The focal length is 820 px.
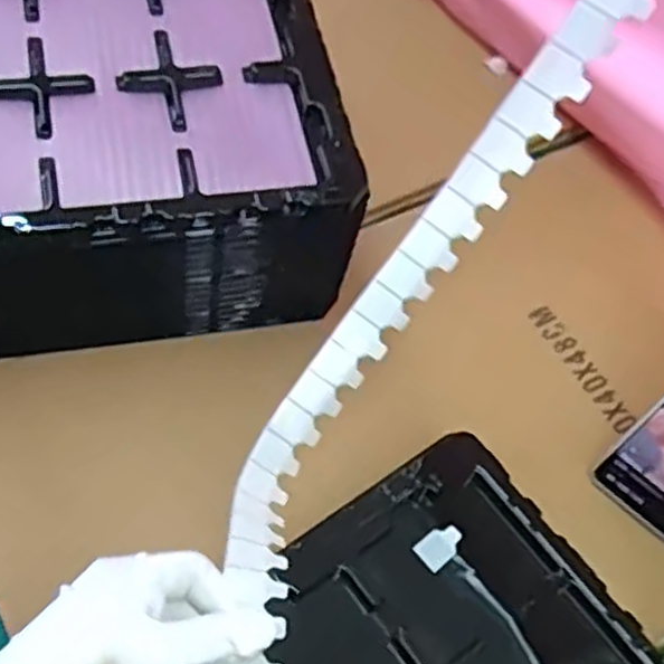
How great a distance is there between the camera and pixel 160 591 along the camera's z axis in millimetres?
352

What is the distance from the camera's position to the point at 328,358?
461 mm

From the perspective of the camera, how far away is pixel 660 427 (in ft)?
1.804

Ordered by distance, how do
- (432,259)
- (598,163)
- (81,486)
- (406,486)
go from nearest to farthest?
(432,259), (406,486), (81,486), (598,163)

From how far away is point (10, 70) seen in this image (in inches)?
20.71

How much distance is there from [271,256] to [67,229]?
126mm

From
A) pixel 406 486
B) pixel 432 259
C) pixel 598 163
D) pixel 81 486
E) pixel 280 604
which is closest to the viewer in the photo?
pixel 280 604

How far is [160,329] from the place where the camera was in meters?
0.558

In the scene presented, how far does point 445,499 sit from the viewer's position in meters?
0.505

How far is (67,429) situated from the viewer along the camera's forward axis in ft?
1.826

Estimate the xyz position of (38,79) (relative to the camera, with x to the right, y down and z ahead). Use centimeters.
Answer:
(-18.9, -16.1, 52.7)

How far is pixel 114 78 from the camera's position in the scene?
539 millimetres

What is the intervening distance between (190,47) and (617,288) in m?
0.453

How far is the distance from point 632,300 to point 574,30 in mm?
469

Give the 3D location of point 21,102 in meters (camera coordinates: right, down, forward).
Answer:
(-0.196, -0.144, 0.517)

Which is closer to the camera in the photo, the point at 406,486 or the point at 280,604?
the point at 280,604

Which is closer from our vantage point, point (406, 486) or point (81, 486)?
point (406, 486)

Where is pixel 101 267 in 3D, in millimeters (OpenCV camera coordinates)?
(-143, -39, 501)

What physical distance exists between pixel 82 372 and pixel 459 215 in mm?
284

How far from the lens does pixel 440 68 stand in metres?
0.676

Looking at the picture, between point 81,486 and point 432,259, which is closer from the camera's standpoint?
point 432,259

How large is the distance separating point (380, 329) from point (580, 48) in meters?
0.166

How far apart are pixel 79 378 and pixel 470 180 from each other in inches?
11.73
